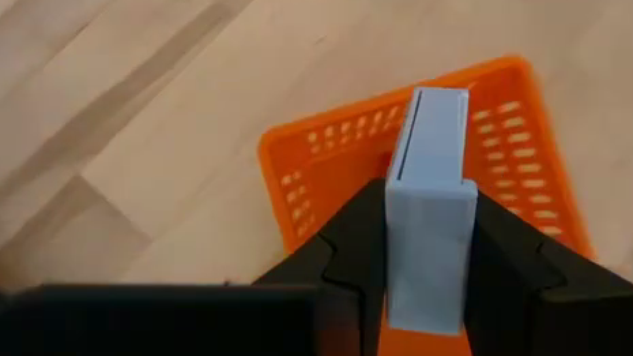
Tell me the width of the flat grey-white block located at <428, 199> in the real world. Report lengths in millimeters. 16 millimeters
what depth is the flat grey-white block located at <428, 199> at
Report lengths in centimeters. 7.8 centimeters
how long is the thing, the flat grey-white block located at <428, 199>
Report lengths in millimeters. 57 millimeters
